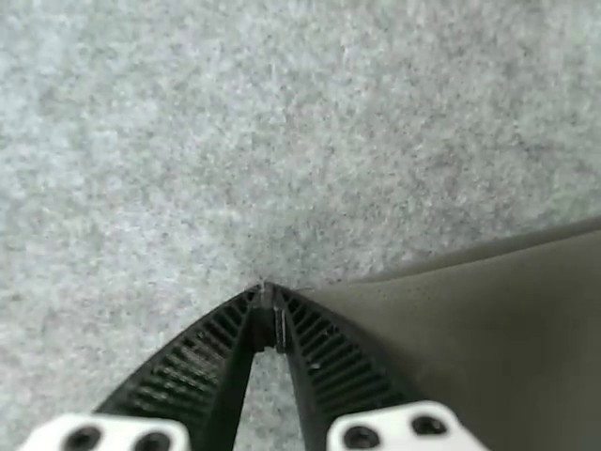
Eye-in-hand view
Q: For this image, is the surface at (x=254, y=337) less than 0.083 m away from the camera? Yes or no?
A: no
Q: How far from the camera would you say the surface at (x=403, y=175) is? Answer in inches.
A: 4.4 in.
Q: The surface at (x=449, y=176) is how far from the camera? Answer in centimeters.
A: That's 11.2 cm.
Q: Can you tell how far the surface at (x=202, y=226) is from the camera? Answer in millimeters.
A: That's 113 mm.
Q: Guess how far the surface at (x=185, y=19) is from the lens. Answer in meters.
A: Around 0.105 m.
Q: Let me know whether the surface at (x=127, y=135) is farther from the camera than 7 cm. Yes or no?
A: yes
